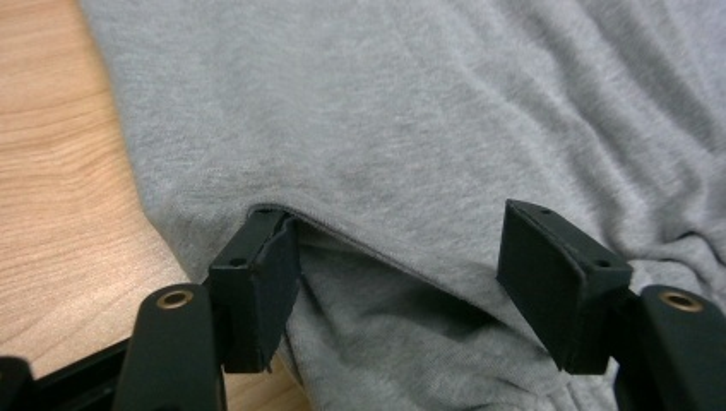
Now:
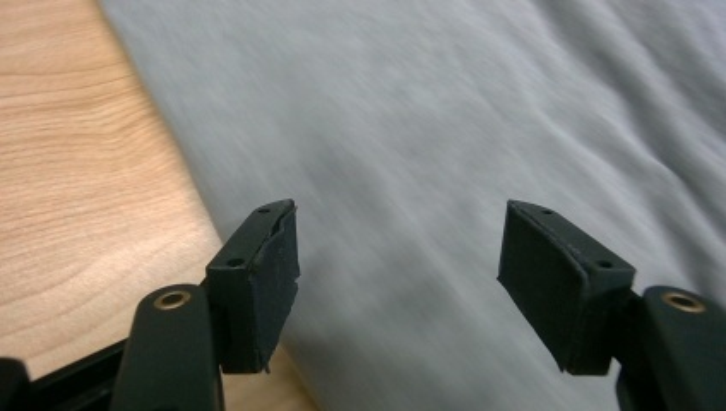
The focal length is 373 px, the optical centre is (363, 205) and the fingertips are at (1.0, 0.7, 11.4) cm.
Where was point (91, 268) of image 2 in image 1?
[44, 320]
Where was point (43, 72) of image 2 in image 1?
[2, 112]
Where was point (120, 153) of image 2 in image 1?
[80, 193]
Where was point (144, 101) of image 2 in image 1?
[109, 137]
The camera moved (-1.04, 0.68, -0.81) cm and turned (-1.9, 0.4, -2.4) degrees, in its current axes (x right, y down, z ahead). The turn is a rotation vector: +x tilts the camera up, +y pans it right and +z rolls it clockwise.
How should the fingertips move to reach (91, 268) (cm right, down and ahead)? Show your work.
Match in image 1: (44, 320)
Lens distortion: small
With the camera's turn undone = (44, 320) rotated by (1.9, -0.4, 2.4) degrees = (38, 294)
Disparity in x = 38 - 91 = -53 px
Pixels from centre = 38 - 363 = -325 px
Depth = (focal length * move right - pixels from centre * move ahead) / disparity = (373 * (-1.04) - (-325) * (-0.81)) / (-53) = (-387.92 - 263.25) / (-53) = -651.17 / (-53) = 12.3 cm
Right of the camera = (x - centre x) * depth / focal length = (91 - 363) * 12.3 / 373 = -9.0 cm
Down from the camera = (y - centre y) * depth / focal length = (268 - 205) * 12.3 / 373 = 2.1 cm
From the fingertips = (right, down, depth) - fingertips = (-9.0, 2.1, 12.3) - (1.0, 0.7, 11.4) = (-10.0, 1.4, 0.9) cm
Between the fingers? no
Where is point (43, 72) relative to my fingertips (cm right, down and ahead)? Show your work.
Match in image 1: (2, 112)
Lens distortion: small
With the camera's turn undone = (2, 112) rotated by (1.9, -0.4, 2.4) degrees = (-2, 83)
Disparity in x = -2 - 43 = -45 px
Pixels from centre = -2 - 363 = -365 px
Depth = (focal length * move right - pixels from centre * move ahead) / disparity = (373 * (-1.04) - (-365) * (-0.81)) / (-45) = (-387.92 - 295.65) / (-45) = -683.57 / (-45) = 15.2 cm
Right of the camera ≈ -13.2 cm
Down from the camera ≈ -5.5 cm
From the fingertips = (right, down, depth) - fingertips = (-13.2, -5.5, 15.2) - (1.0, 0.7, 11.4) = (-14.2, -6.2, 3.8) cm
Between the fingers? no
